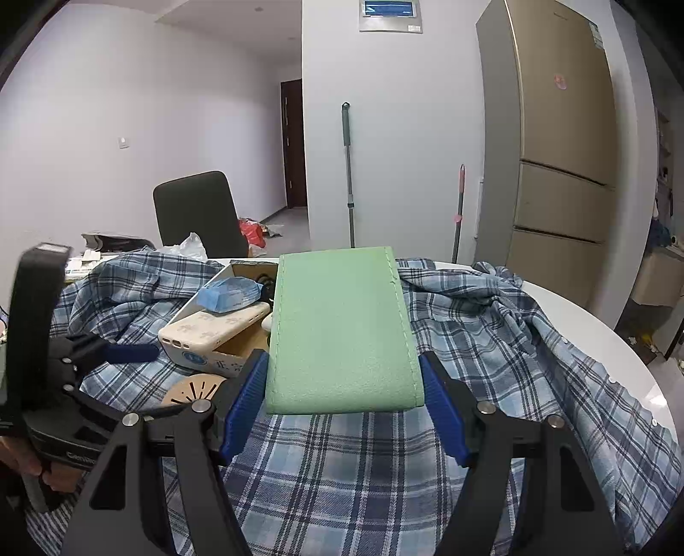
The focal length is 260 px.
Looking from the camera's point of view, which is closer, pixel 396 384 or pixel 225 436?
pixel 225 436

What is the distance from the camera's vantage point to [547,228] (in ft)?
2.46

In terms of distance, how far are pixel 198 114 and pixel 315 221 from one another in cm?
177.8

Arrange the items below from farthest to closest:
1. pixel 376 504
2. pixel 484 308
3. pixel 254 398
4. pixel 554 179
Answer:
pixel 554 179, pixel 484 308, pixel 376 504, pixel 254 398

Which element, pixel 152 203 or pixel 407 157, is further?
pixel 152 203

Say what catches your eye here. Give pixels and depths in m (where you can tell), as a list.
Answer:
- blue plaid shirt (491,324): 0.278 m
- dark chair (196,214): 0.970 m
- fridge (559,162)
- round white table (607,338)
- flat green pouch (342,329): 0.124 m

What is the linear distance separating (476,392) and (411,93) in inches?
53.40

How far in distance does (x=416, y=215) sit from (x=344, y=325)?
132.1 cm

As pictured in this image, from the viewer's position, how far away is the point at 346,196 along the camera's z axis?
1.35m

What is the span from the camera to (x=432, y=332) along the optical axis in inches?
11.23

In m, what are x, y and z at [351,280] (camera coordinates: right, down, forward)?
(0.006, -0.003, 0.142)

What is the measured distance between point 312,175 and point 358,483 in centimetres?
140.5

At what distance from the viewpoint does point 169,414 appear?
112 millimetres

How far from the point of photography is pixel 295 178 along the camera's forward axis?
396.0 cm

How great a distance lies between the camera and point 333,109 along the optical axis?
113.9 centimetres

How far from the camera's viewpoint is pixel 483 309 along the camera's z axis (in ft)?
1.02

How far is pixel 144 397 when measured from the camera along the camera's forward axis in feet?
0.66

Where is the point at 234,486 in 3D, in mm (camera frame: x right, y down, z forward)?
(-78, 147, 139)
